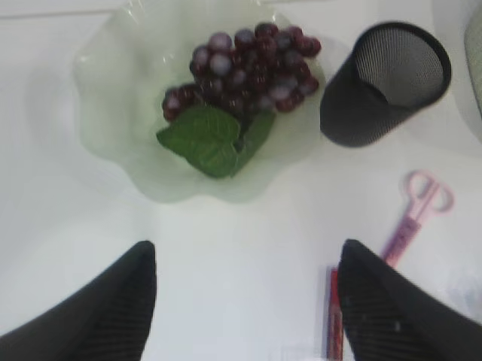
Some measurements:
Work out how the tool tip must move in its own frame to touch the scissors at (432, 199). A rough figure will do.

Right: 19 cm, down: 9 cm, forward: 24 cm.

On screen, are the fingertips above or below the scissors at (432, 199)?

Below.

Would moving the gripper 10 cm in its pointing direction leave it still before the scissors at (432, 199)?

Yep.

